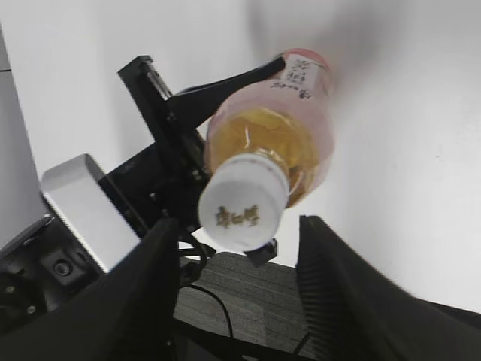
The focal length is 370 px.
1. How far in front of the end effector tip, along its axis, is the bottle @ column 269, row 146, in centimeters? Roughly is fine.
Around 4 cm forward.
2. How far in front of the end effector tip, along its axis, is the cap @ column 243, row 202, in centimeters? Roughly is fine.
Around 1 cm forward.
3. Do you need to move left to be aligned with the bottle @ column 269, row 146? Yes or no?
no
